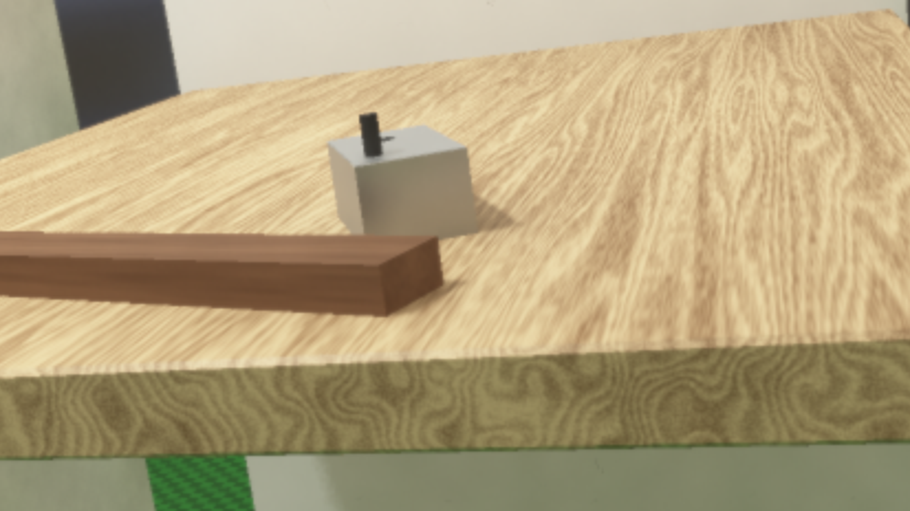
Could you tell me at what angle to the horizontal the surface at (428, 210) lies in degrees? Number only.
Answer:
90
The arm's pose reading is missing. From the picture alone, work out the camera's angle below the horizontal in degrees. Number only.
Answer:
14
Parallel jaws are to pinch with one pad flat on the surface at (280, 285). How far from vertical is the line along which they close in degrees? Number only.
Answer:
90
